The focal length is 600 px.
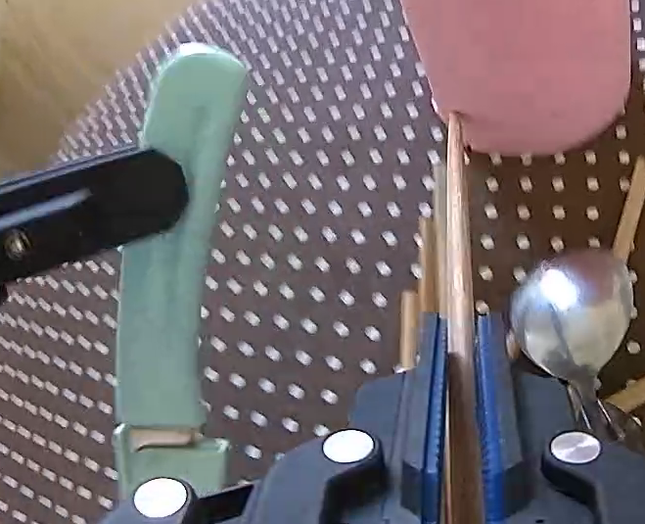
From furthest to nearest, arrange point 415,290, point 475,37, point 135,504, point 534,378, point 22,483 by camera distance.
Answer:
point 22,483, point 415,290, point 475,37, point 534,378, point 135,504

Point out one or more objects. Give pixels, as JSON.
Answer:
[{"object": "metal spoon", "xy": [575, 314]}, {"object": "mint-green knife handle", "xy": [179, 251]}, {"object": "wooden chopstick", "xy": [458, 241]}]

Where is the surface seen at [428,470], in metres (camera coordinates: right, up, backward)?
(0.014, -0.030, -0.081)

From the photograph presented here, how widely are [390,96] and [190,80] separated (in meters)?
0.13

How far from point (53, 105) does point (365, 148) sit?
135.0 centimetres

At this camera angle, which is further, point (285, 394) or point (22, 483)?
point (22, 483)

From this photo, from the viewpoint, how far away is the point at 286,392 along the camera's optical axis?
195 millimetres

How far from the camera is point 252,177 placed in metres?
0.25

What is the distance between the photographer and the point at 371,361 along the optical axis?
0.617 ft

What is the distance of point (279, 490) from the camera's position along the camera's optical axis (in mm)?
77

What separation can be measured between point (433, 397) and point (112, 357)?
0.17 meters

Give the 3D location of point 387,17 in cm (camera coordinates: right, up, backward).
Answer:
(2.7, 11.3, -26.3)

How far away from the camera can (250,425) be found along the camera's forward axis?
194mm

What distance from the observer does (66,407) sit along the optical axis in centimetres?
22.8

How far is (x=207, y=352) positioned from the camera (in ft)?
0.70

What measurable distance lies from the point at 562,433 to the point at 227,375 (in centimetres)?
14.1

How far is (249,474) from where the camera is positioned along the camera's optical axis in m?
0.18

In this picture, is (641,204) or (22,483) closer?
(641,204)
